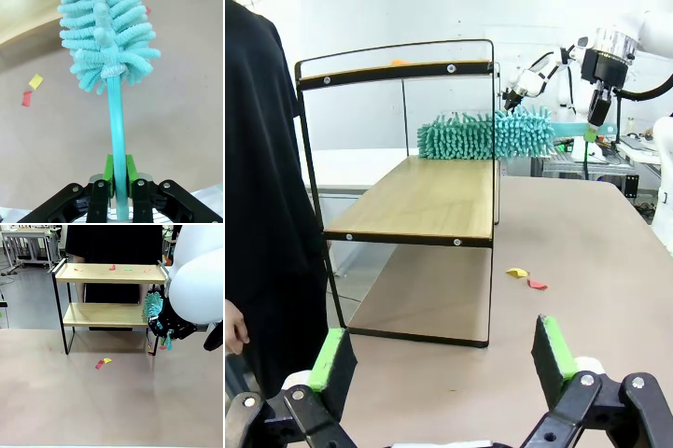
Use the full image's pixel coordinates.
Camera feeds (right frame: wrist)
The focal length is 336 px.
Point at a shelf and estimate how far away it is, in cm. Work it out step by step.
Location: (426, 196)
Edge pixels: (360, 196), (492, 200)
Size in the image = sqrt((492 - 360)^2 + (200 - 196)^2) = 132 px
Physical size ≈ 18.9 cm
Depth = focal length * physical size / size in the image = 336 * 18.9 / 132 = 48.1 cm
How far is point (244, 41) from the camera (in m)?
0.495
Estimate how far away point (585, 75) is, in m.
0.506
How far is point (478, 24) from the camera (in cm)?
290.6
